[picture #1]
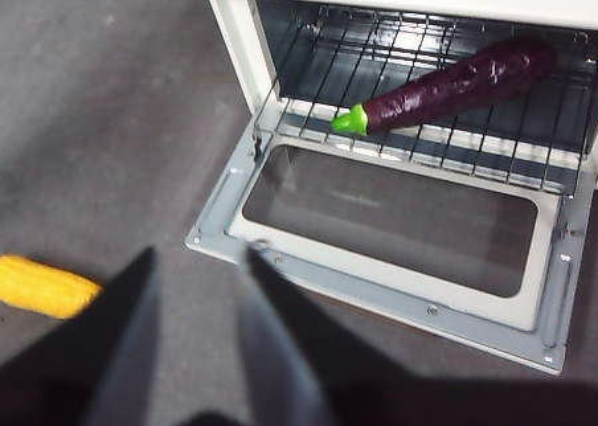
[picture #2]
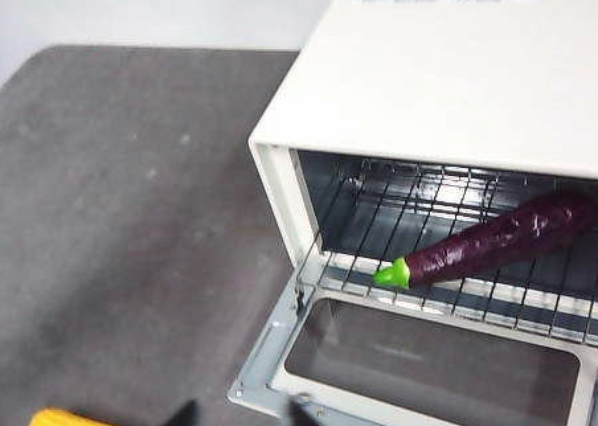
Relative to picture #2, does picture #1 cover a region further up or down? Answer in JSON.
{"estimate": "down"}
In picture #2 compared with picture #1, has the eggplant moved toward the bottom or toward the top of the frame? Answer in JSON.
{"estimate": "toward the bottom"}
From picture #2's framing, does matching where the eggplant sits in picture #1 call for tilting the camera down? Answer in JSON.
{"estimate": "yes"}
